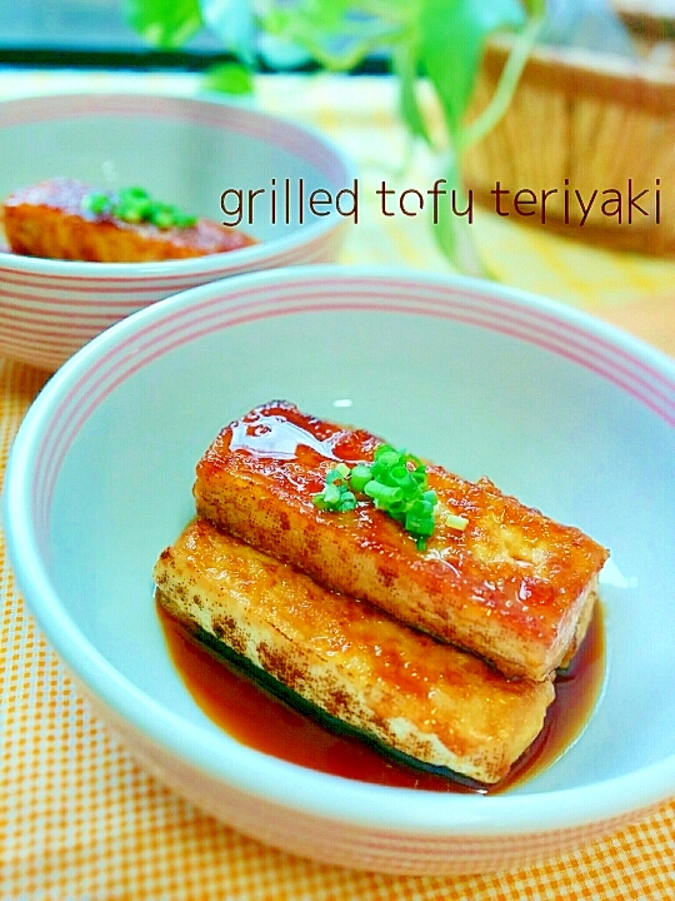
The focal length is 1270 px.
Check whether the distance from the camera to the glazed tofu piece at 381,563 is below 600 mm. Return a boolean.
True
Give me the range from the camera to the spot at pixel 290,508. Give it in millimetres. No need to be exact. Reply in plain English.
Seen from the camera, the spot at pixel 290,508 lies at a depth of 258 mm.
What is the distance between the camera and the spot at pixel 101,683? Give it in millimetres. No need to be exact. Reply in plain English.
From the viewpoint of this photo, the spot at pixel 101,683 is 209 mm away.
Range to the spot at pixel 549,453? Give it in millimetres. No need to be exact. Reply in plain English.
The estimated depth of the spot at pixel 549,453 from the camera is 311 mm.
